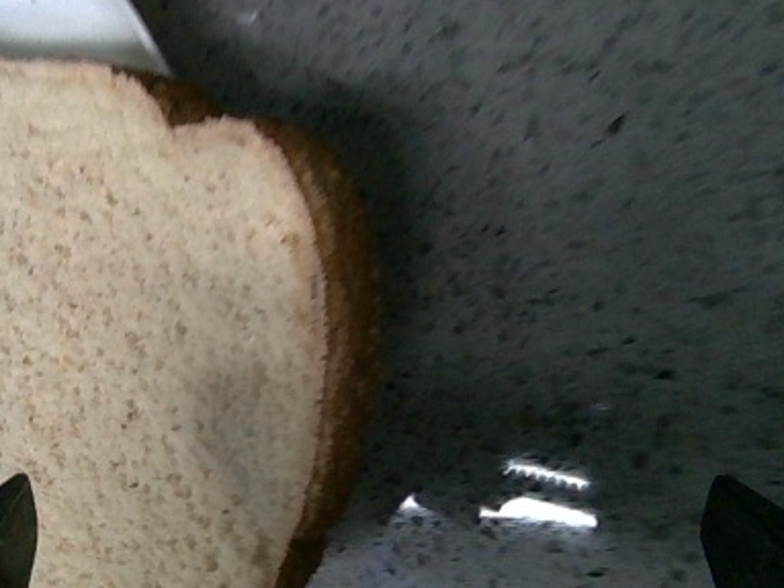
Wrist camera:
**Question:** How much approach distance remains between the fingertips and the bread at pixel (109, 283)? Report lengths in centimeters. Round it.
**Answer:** Around 5 cm to go.

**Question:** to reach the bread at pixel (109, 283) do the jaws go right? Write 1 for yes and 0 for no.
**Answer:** 0

